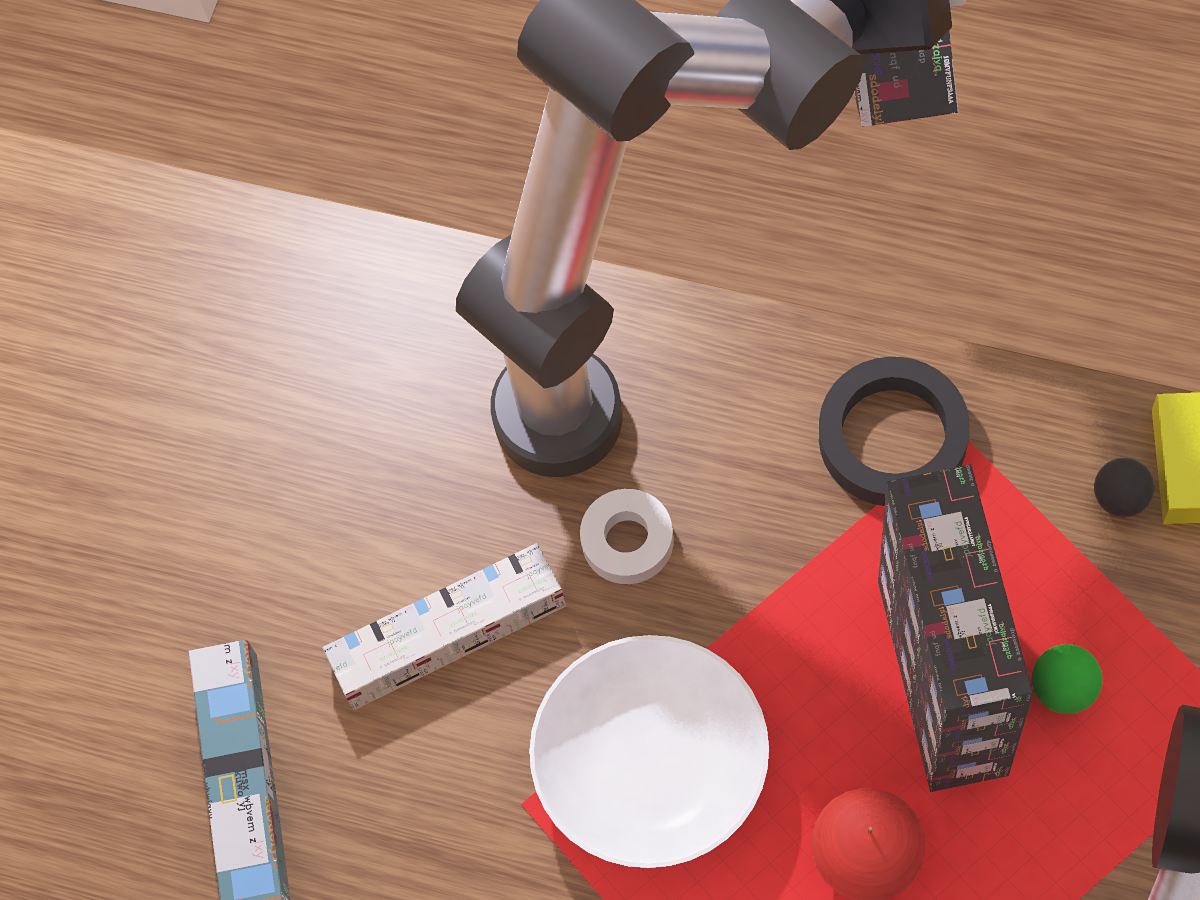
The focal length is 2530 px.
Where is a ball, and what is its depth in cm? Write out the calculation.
Location: (1124, 487)
Edges: (1094, 487), (1154, 487)
Span in the image = 1154 - 1094 = 60 px
Real span ≈ 4.2 cm
Depth = focal length × real span / span in the image = 2530 × 4.2 / 60 = 177.1 cm
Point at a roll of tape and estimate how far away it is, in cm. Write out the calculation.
Location: (886, 380)
Edges: (823, 459), (957, 390)
Span in the image = √((957 - 823)² + (459 - 390)²) = 151 px
Real span ≈ 11.2 cm
Depth = focal length × real span / span in the image = 2530 × 11.2 / 151 = 187.7 cm
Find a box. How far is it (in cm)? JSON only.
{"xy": [952, 628], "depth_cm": 159.5}
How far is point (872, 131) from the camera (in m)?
2.723
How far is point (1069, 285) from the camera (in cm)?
263.7
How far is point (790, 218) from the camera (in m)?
2.690
